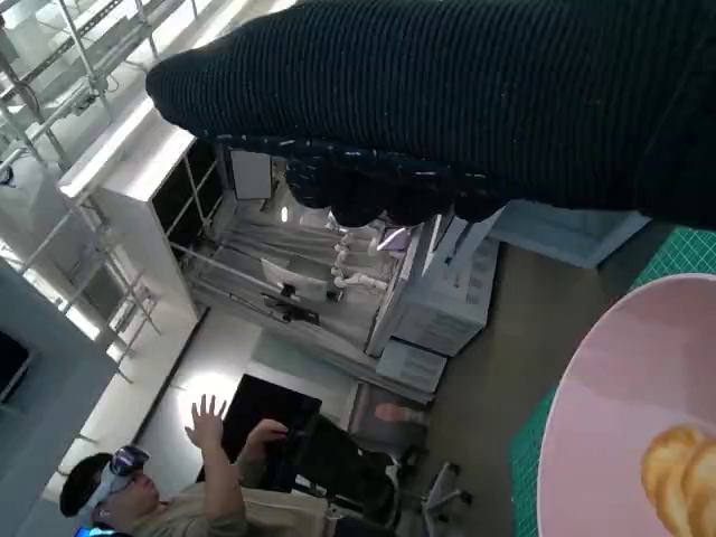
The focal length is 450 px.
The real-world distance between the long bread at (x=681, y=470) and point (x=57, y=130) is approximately 3.1m.
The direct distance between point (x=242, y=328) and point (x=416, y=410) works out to 1.8m.
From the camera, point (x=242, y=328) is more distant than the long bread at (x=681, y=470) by 4.1m.
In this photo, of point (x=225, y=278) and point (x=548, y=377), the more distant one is point (x=225, y=278).
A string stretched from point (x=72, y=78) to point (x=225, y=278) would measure 2.2m.
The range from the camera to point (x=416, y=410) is 4.0m.
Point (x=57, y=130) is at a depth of 2.5m.
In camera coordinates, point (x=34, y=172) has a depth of 2.4m.
